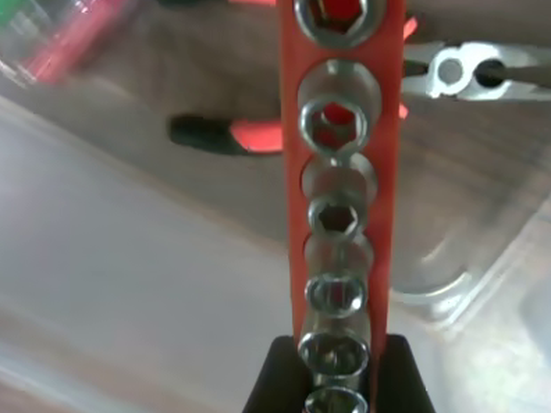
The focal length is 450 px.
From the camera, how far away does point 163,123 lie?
0.655 ft

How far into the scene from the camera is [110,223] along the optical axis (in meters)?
0.224

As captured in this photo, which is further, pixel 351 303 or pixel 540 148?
pixel 540 148

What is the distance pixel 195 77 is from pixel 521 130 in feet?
0.441

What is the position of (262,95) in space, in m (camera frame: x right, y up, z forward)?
(-0.005, 0.046, 0.186)

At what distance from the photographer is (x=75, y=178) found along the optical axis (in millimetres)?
218

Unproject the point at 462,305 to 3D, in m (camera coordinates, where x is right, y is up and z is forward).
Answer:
(0.088, -0.047, 0.204)

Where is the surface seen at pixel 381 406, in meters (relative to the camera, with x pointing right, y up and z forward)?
(0.016, -0.029, 0.065)

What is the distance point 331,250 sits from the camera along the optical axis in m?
0.066

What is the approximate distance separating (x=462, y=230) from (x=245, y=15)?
12.7 cm

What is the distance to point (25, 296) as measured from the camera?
0.250m

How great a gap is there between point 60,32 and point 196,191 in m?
0.084

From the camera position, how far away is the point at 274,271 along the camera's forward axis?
217 mm

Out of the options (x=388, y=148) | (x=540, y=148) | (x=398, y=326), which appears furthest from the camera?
(x=398, y=326)

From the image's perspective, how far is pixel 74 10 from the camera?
0.187 meters

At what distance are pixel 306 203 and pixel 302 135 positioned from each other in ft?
0.036

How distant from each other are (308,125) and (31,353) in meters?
0.262

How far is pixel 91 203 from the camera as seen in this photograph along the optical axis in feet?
0.727

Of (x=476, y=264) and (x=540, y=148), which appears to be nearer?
(x=540, y=148)

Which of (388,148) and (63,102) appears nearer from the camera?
(388,148)

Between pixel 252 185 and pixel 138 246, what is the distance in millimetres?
66

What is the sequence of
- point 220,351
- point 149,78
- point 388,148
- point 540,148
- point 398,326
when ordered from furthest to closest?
point 220,351
point 398,326
point 149,78
point 540,148
point 388,148

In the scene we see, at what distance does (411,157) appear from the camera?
0.184 meters
